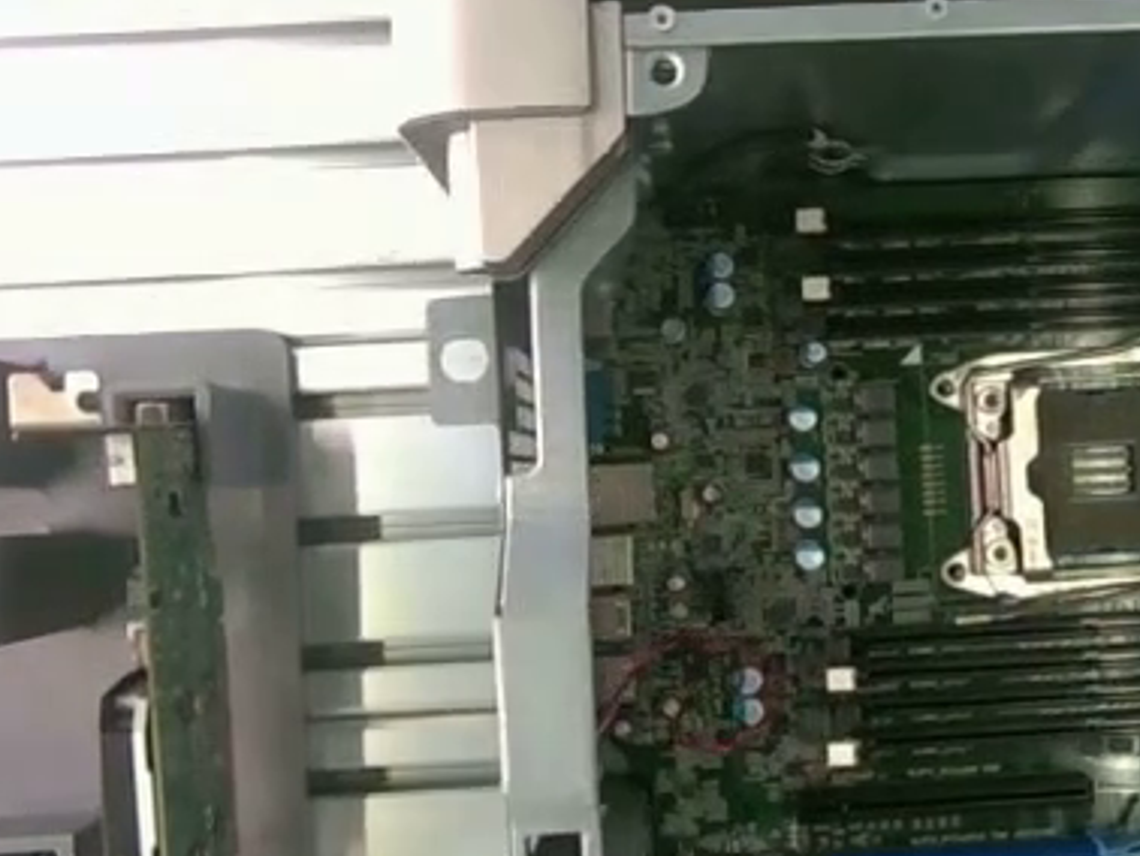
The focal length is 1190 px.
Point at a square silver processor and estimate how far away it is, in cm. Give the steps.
Pixel: (1105, 459)
Edges: (1093, 352), (1108, 592)
Apparent size = √((1108 - 1093)² + (592 - 352)²) = 240 px
Real size ≈ 7.4 cm
Distance = focal length · real size / apparent size = 1190 · 7.4 / 240 = 36.7 cm
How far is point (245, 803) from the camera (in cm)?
36.7
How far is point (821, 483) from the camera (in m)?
0.36
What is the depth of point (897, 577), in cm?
35.8
